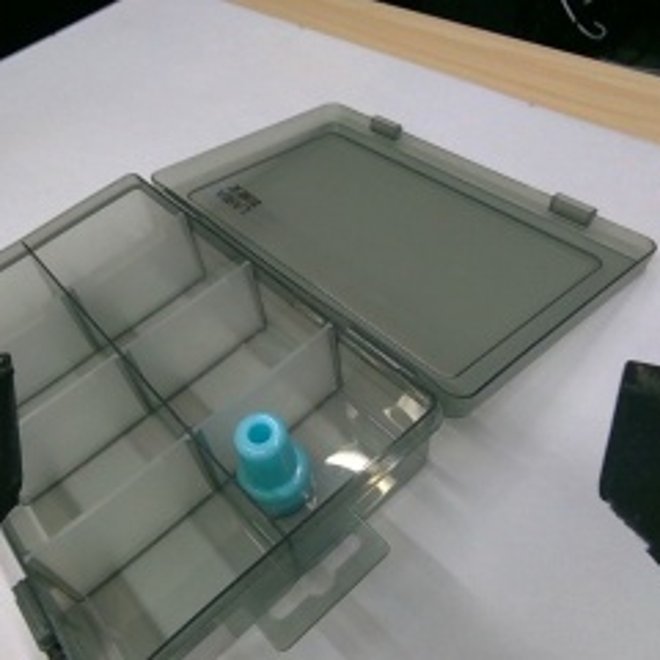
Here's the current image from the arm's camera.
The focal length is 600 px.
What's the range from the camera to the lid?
27.2 cm.
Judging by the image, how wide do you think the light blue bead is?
2.4 cm.
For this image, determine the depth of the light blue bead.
19.2 cm.
